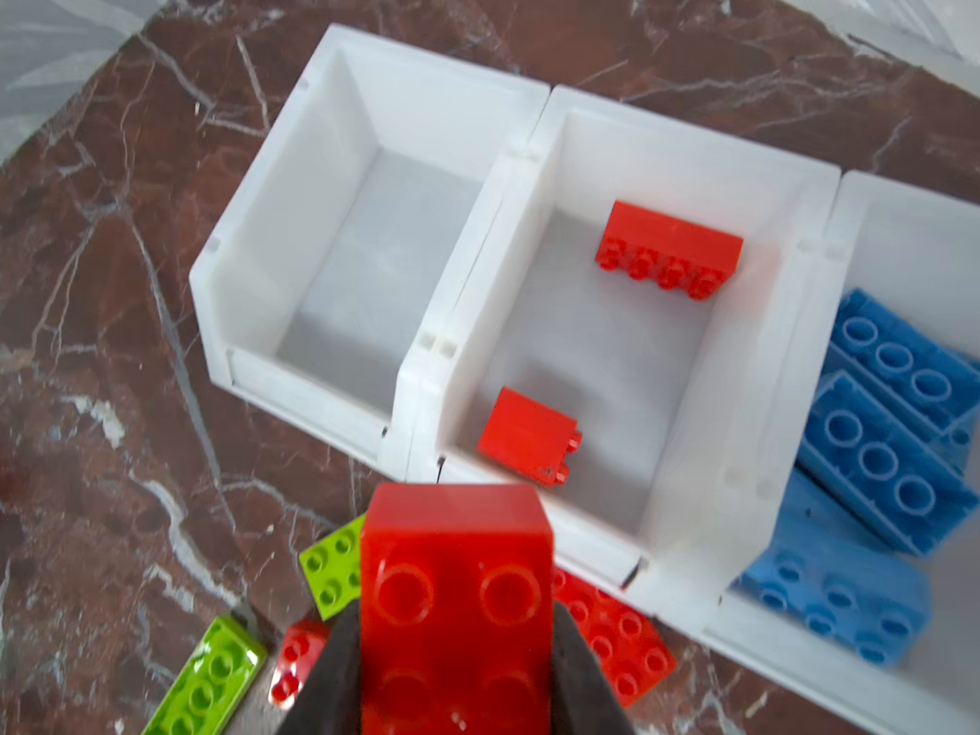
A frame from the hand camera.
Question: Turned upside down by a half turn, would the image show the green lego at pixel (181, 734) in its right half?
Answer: Yes

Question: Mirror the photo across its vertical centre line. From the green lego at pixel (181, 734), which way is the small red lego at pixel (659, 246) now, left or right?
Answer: Left

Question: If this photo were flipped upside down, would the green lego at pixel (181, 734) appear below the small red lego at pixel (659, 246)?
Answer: No

